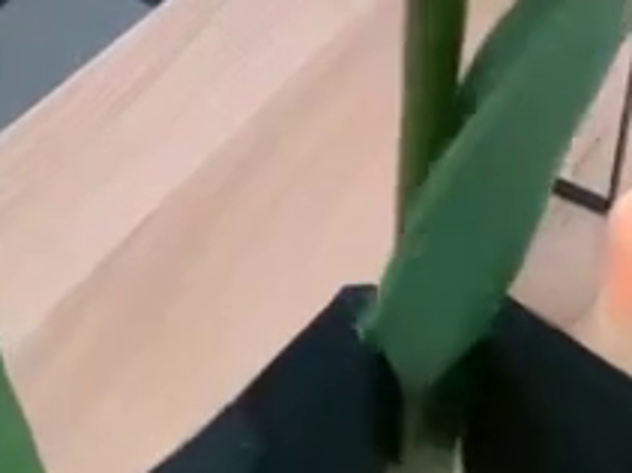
The camera is separated from pixel [426, 240] by 8.8 cm.
Relative to the camera, pixel [531, 285] sits at a depth of 52.3 cm.
The distance from the camera to pixel [351, 405] is 7.6 cm.
Seen from the camera, pixel [109, 273] lies at a depth of 55.8 cm.
Measured from the camera, pixel [411, 339] is 9.2 cm away.
Looking through the camera, pixel [85, 160] is about 61.5 cm away.
